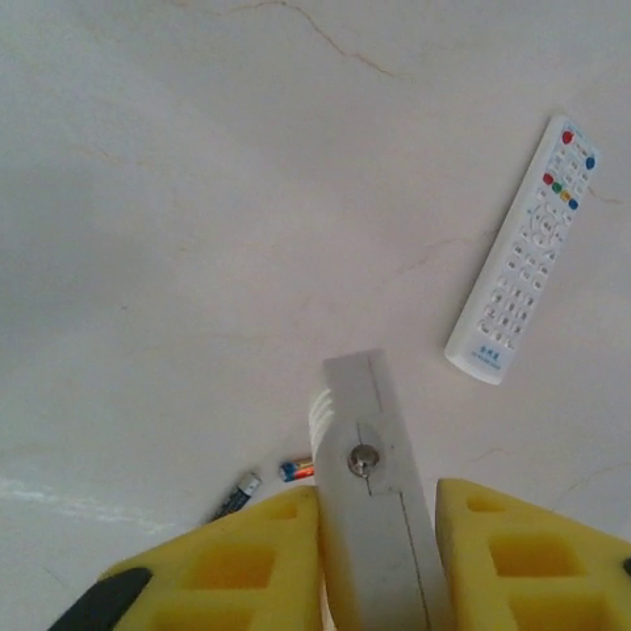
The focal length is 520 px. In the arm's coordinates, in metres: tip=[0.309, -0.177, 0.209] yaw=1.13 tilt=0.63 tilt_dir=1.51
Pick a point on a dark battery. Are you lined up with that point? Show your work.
Dark battery: pixel (235, 497)
Going straight down, the gripper lands at: (164, 317)
Gap right in the image ≈ 0.025 m
Gap up in the image ≈ -0.104 m
Image right, in the arm's axes = (cos(yaw), sin(yaw)) = (cos(1.13), sin(1.13)) = (0.427, 0.904)
Image up, in the arm's axes = (-sin(yaw), cos(yaw)) = (-0.904, 0.427)
Move = gap right · image right + gap up · image up = 0.025 · (0.427, 0.904) + (-0.104) · (-0.904, 0.427) = (0.105, -0.022) m
Goal = tip + move = (0.309, -0.177) + (0.105, -0.022) = (0.414, -0.199) m
Distance to move = √(0.105² + (-0.022)²) = 0.107 m
Lined up (within 0.02 m)? 0.107 ≥ 0.02, so no
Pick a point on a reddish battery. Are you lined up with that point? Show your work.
Reddish battery: pixel (296, 468)
Going straight down, the gripper lands at: (164, 317)
Gap right in the image ≈ 0.062 m
Gap up in the image ≈ -0.098 m
Image right, in the arm's axes = (cos(yaw), sin(yaw)) = (cos(1.13), sin(1.13)) = (0.427, 0.904)
Image up, in the arm's axes = (-sin(yaw), cos(yaw)) = (-0.904, 0.427)
Move = gap right · image right + gap up · image up = 0.062 · (0.427, 0.904) + (-0.098) · (-0.904, 0.427) = (0.115, 0.014) m
Goal = tip + move = (0.309, -0.177) + (0.115, 0.014) = (0.424, -0.163) m
Distance to move = √(0.115² + 0.014²) = 0.116 m
Lined up (within 0.02 m)? 0.116 ≥ 0.02, so no
